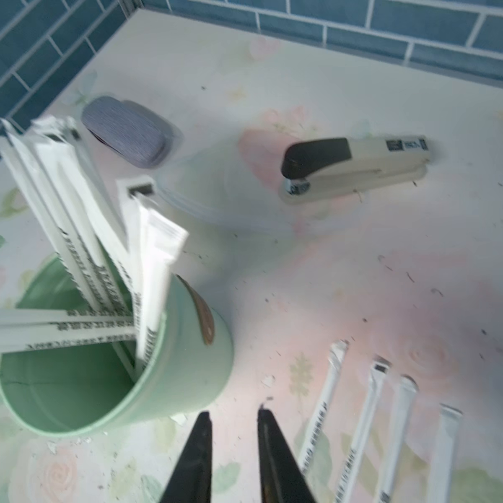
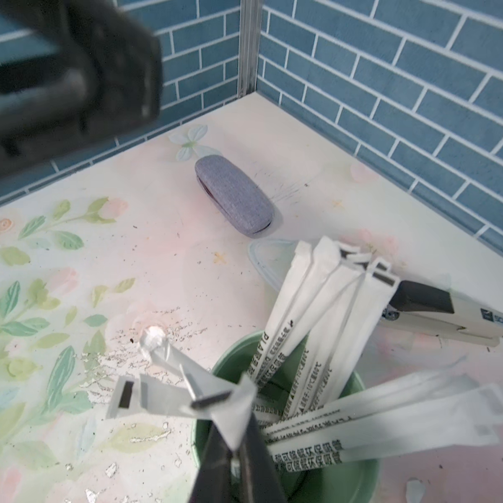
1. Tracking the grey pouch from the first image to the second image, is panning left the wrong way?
yes
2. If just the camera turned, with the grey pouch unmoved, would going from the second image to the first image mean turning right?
yes
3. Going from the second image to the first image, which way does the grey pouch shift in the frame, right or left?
left
